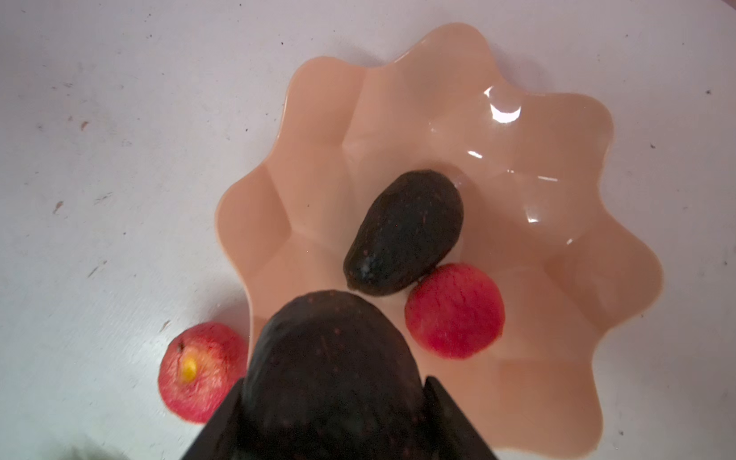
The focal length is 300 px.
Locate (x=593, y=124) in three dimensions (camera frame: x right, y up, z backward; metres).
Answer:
(0.137, 0.061, -0.200)

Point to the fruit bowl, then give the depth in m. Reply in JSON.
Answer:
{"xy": [547, 178], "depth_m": 0.220}

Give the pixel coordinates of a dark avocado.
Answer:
(328,374)

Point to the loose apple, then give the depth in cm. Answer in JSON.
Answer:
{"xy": [198, 370], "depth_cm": 17.3}

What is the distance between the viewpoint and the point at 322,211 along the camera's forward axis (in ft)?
0.738

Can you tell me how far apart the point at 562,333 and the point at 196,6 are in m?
0.358

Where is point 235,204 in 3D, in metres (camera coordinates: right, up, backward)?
(-0.079, 0.014, -0.169)

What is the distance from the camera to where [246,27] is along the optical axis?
238 mm

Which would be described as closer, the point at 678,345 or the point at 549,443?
the point at 549,443

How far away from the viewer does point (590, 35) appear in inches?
10.93

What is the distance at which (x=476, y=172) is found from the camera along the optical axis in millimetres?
239

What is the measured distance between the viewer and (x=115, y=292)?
0.210m

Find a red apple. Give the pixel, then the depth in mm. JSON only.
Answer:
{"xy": [453, 312], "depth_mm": 183}

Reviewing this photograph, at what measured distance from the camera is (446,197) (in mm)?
192

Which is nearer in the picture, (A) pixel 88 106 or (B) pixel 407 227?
(B) pixel 407 227

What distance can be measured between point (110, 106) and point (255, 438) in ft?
0.892

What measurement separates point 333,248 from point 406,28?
7.29 inches

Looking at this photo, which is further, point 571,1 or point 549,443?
point 571,1

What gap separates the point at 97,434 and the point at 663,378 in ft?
1.413

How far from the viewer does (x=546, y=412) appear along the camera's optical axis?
0.190 m

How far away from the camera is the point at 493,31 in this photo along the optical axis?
266 millimetres
